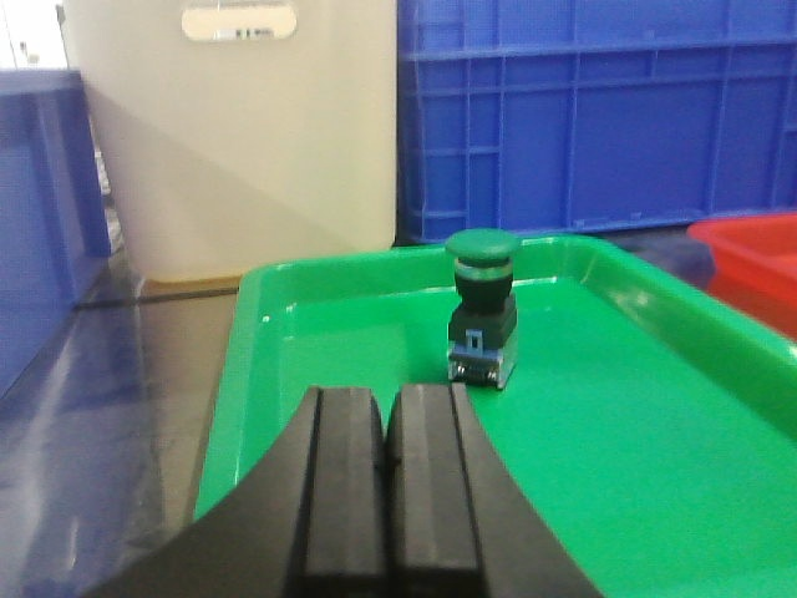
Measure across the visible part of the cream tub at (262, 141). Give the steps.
Actual size ≈ 22.1 cm
Opposite edges: (97, 141), (395, 141)
Size in pixels = 395 − 97 = 298 px
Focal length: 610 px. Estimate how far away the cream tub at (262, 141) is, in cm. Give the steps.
Depth = focal length × actual size ÷ size in pixels = 610 × 22.1 ÷ 298 = 45.2 cm
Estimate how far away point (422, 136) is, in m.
0.510
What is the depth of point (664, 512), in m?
0.224
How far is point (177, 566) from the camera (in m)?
0.064
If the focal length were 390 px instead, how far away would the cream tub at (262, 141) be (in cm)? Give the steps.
Depth = focal length × actual size ÷ size in pixels = 390 × 22.1 ÷ 298 = 28.9 cm
